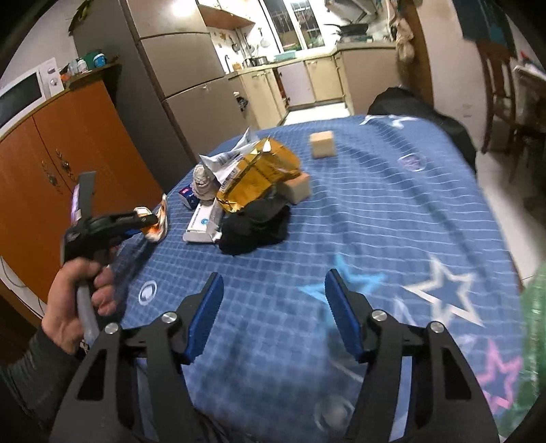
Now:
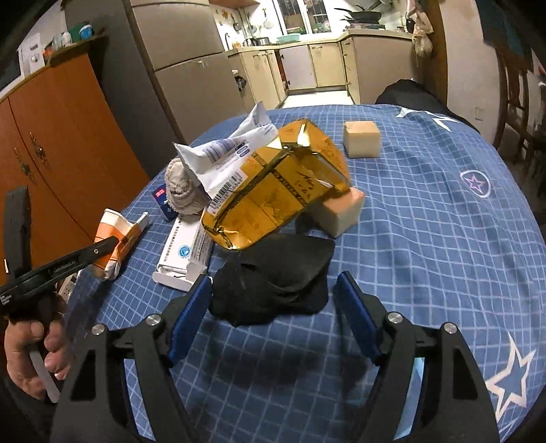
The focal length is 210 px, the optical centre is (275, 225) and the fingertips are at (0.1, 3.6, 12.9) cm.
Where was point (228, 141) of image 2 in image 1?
[230, 153]
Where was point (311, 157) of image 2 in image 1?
[272, 156]
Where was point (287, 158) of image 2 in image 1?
[260, 158]
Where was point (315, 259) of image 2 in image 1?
[275, 205]
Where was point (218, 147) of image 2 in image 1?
[224, 156]
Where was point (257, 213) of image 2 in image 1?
[247, 190]
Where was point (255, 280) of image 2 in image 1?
[243, 220]
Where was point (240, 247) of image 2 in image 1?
[237, 210]
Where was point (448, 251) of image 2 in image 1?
[373, 205]
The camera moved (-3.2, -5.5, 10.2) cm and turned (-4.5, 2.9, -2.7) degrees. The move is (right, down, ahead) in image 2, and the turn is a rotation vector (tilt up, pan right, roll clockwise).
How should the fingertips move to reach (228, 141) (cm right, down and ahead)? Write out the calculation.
In image 1: (230, 153)
Lens distortion: too large to triangulate
Estimated depth ≈ 16.4 cm
Right of the camera ≈ -4.0 cm
Down from the camera ≈ -7.1 cm
Offset = (right, down, depth) - fingertips = (-4.0, -7.1, 16.4) - (0.1, 3.6, 12.9) = (-4.1, -10.7, 3.5) cm
Between the fingers? no
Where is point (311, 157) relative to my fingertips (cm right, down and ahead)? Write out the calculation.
In image 1: (272, 156)
Lens distortion: small
Corrected for the turn = (272, 156) rotated by (4.5, -2.9, 2.7) degrees = (265, 137)
Parallax in x = 265 - 311 = -46 px
Pixels from centre = 265 - 275 = -10 px
Depth = (focal length * move right - pixels from centre * move ahead) / parallax = (210 * (-3.2) - (-10) * 10.2) / (-46) = (-672 - (-102)) / (-46) = -570 / (-46) = 12.4 cm
Right of the camera ≈ 2.2 cm
Down from the camera ≈ -4.3 cm
Offset = (right, down, depth) - fingertips = (2.2, -4.3, 12.4) - (0.1, 3.6, 12.9) = (2.1, -7.9, -0.5) cm
Between the fingers? no
